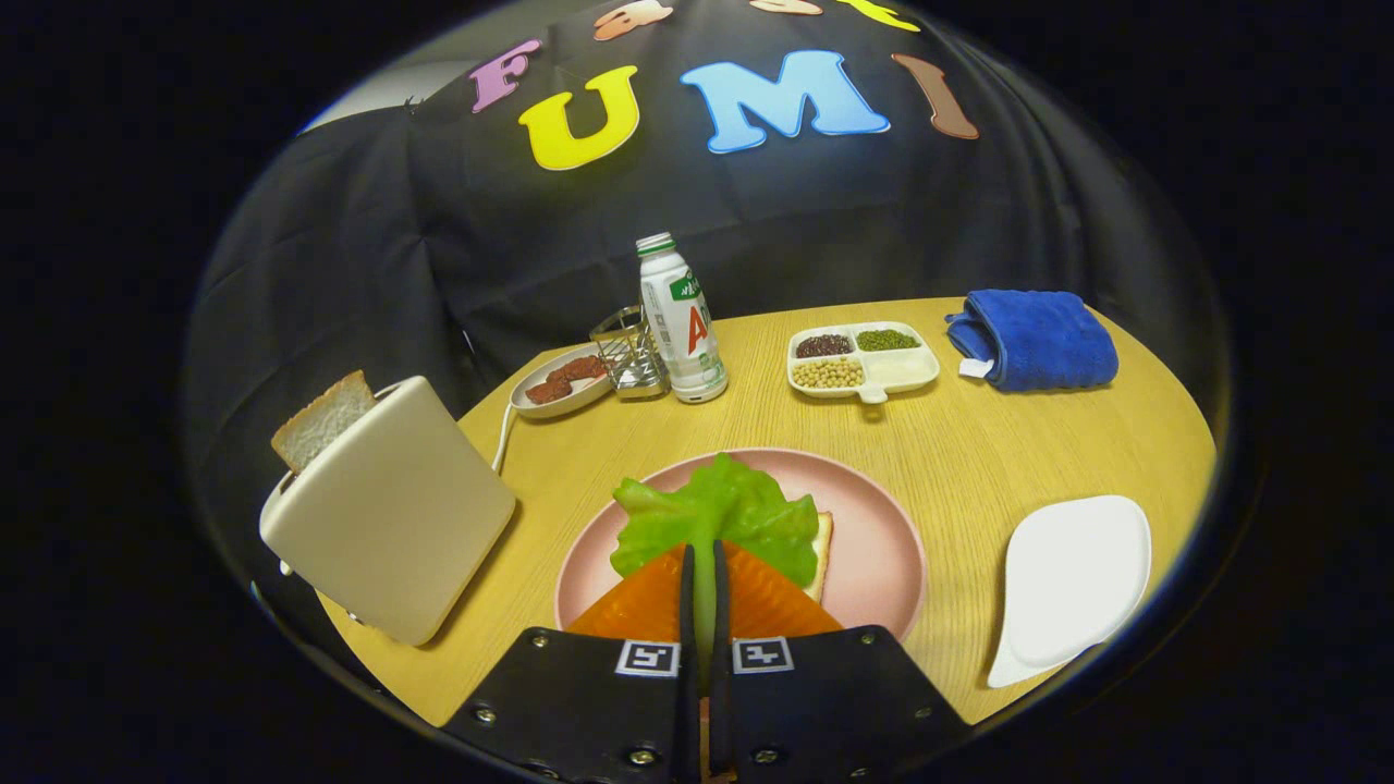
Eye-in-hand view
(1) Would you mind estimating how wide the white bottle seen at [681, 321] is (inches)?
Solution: I'd say 2.5 inches.
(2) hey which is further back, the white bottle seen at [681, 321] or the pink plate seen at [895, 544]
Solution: Looks like the white bottle.
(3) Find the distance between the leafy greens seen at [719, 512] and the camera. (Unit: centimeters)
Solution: Roughly 15.9 centimeters from the viewpoint.
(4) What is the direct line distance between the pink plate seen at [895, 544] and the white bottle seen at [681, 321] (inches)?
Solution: They're about 11.5 inches apart.
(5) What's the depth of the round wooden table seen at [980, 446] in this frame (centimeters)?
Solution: The depth is 22.4 centimeters.
